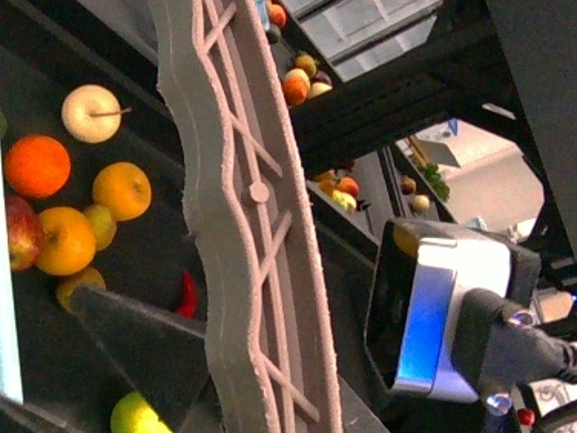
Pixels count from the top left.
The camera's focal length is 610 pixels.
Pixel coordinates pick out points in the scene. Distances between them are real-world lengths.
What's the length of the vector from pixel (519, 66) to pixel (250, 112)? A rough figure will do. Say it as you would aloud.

Forty-five centimetres.

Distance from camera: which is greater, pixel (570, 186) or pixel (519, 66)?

Pixel (570, 186).

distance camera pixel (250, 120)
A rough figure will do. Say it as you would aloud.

Nine centimetres.

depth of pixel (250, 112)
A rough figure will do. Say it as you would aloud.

Nine centimetres.

